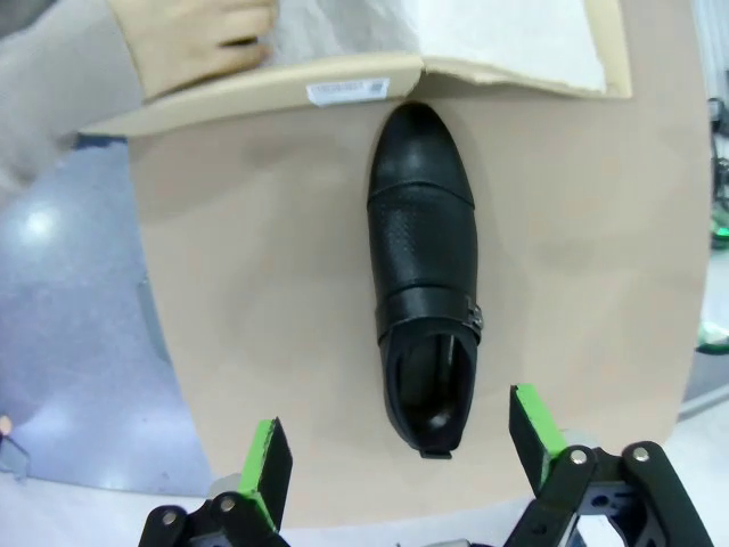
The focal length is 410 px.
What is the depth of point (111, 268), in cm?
123.9
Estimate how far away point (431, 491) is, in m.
0.443
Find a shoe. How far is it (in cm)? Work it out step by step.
Location: (424, 250)
Endpoints: (375, 283), (476, 277)
Span in the image = √((476 - 375)² + (283 - 277)²) = 101 px
Real span ≈ 7.8 cm
Depth = focal length · real span / span in the image = 410 · 7.8 / 101 = 31.7 cm
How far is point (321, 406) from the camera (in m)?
0.397
